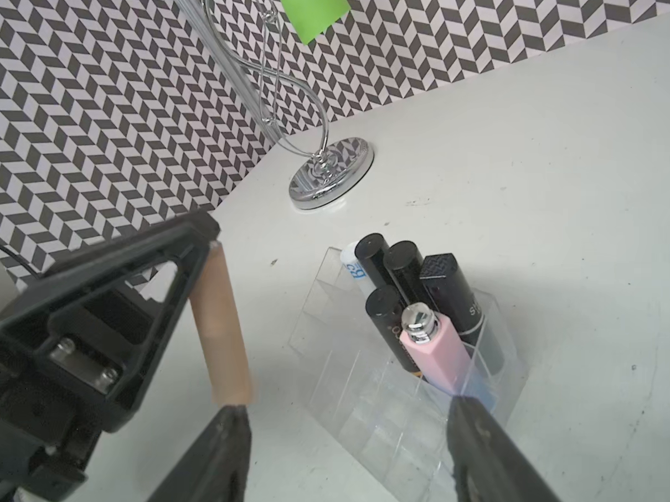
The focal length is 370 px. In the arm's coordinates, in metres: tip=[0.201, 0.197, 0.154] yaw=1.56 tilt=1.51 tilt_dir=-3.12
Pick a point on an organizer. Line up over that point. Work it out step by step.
Organizer: pixel (387, 441)
Going straight down, the gripper lands: below the picture
Error right in the picture ≈ -0.042 m
Error up in the picture ≈ 0.077 m
Picture right, in the arm's axes = (cos(yaw), sin(yaw)) = (cos(1.56), sin(1.56)) = (0.011, 1.000)
Picture up, in the arm's axes = (-sin(yaw), cos(yaw)) = (-1.000, 0.011)
Move = error right × picture right + error up × picture up = -0.042 × (0.011, 1.000) + 0.077 × (-1.000, 0.011) = (-0.077, -0.041) m
New position = tip + move = (0.201, 0.197) + (-0.077, -0.041) = (0.124, 0.156) m
Distance to move = √((-0.077)² + (-0.041)²) = 0.087 m
Lined up already (within 0.02 m)? 0.087 ≥ 0.02, so no
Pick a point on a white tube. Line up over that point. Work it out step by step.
White tube: pixel (350, 264)
Going straight down, the gripper lands: below the picture
Error right in the picture ≈ -0.018 m
Error up in the picture ≈ 0.131 m
Picture right, in the arm's axes = (cos(yaw), sin(yaw)) = (cos(1.56), sin(1.56)) = (0.011, 1.000)
Picture up, in the arm's axes = (-sin(yaw), cos(yaw)) = (-1.000, 0.011)
Move = error right × picture right + error up × picture up = -0.018 × (0.011, 1.000) + 0.131 × (-1.000, 0.011) = (-0.131, -0.017) m
New position = tip + move = (0.201, 0.197) + (-0.131, -0.017) = (0.070, 0.180) m
Distance to move = √((-0.131)² + (-0.017)²) = 0.132 m
Lined up already (within 0.02 m)? 0.132 ≥ 0.02, so no
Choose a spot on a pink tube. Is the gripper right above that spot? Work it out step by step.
Pink tube: pixel (437, 355)
Going straight down, the gripper lands: below the picture
Error right in the picture ≈ 0.018 m
Error up in the picture ≈ 0.059 m
Picture right, in the arm's axes = (cos(yaw), sin(yaw)) = (cos(1.56), sin(1.56)) = (0.011, 1.000)
Picture up, in the arm's axes = (-sin(yaw), cos(yaw)) = (-1.000, 0.011)
Move = error right × picture right + error up × picture up = 0.018 × (0.011, 1.000) + 0.059 × (-1.000, 0.011) = (-0.059, 0.019) m
New position = tip + move = (0.201, 0.197) + (-0.059, 0.019) = (0.142, 0.216) m
Distance to move = √((-0.059)² + 0.019²) = 0.062 m
Lined up (within 0.02 m)? 0.062 ≥ 0.02, so no
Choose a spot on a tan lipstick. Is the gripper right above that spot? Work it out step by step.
Tan lipstick: pixel (221, 326)
Going straight down, the gripper lands: below the picture
Error right in the picture ≈ -0.067 m
Error up in the picture ≈ 0.066 m
Picture right, in the arm's axes = (cos(yaw), sin(yaw)) = (cos(1.56), sin(1.56)) = (0.011, 1.000)
Picture up, in the arm's axes = (-sin(yaw), cos(yaw)) = (-1.000, 0.011)
Move = error right × picture right + error up × picture up = -0.067 × (0.011, 1.000) + 0.066 × (-1.000, 0.011) = (-0.067, -0.066) m
New position = tip + move = (0.201, 0.197) + (-0.067, -0.066) = (0.134, 0.131) m
Distance to move = √((-0.067)² + (-0.066)²) = 0.094 m
Lined up (within 0.02 m)? 0.094 ≥ 0.02, so no
